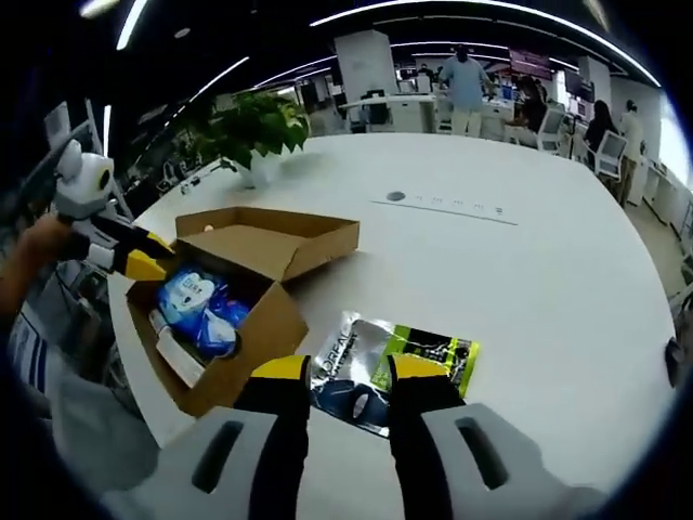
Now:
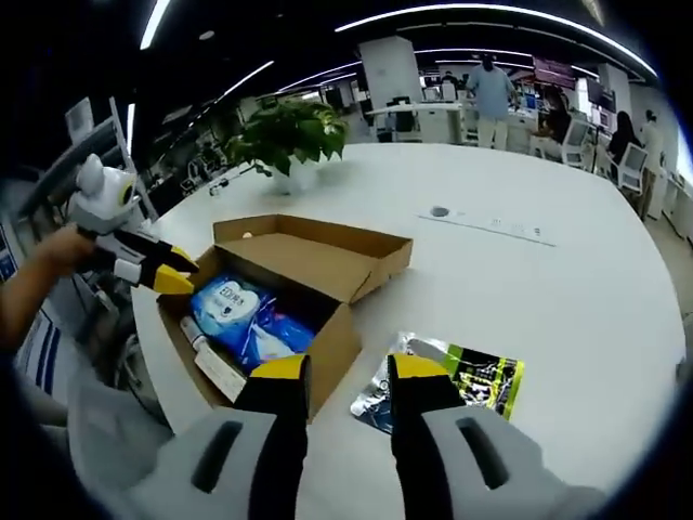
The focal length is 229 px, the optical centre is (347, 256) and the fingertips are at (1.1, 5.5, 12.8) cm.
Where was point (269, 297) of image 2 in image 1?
[222, 284]
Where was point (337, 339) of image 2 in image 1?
[272, 317]
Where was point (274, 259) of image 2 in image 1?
[227, 247]
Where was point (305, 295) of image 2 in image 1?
[252, 279]
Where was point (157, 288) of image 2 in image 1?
[129, 274]
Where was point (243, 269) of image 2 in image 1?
[202, 260]
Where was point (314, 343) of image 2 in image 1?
[246, 321]
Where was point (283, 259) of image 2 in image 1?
[234, 247]
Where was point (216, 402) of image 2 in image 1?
[172, 386]
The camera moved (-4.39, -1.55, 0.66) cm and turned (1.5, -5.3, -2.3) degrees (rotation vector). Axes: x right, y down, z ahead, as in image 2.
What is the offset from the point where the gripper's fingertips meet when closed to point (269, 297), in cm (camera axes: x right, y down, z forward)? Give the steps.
In image 1: (222, 284)
Lens distortion: too large to triangulate
Estimated depth ≈ 28.5 cm
Right of the camera ≈ -10.3 cm
Down from the camera ≈ 5.4 cm
Offset = (right, down, depth) − fingertips = (-10.3, 5.4, 28.5) − (1.1, 5.5, 12.8) = (-11.4, -0.1, 15.7) cm
Between the fingers? no
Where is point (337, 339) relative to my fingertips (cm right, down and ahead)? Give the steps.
In image 1: (272, 317)
Lens distortion: too large to triangulate
Estimated depth ≈ 19.9 cm
Right of the camera ≈ -1.0 cm
Down from the camera ≈ 7.6 cm
Offset = (right, down, depth) − fingertips = (-1.0, 7.6, 19.9) − (1.1, 5.5, 12.8) = (-2.1, 2.1, 7.1) cm
Between the fingers? no
